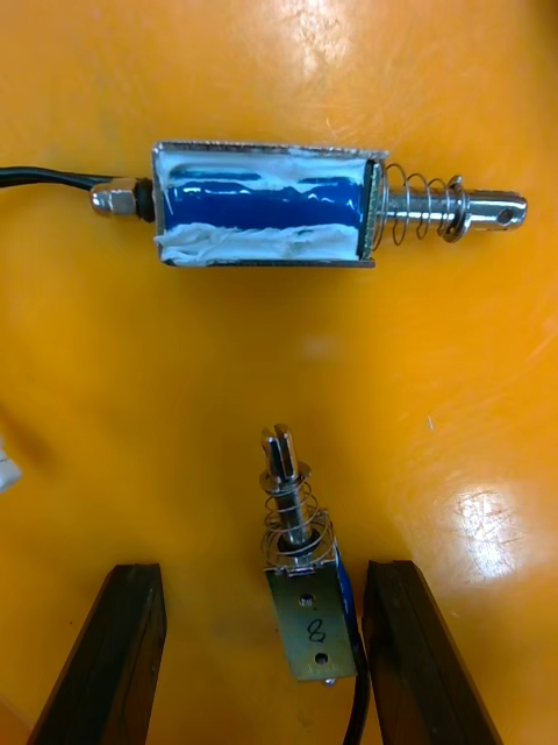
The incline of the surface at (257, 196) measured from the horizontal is 3°.
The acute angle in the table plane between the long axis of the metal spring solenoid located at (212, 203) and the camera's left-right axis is 2°.
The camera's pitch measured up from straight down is 22°.
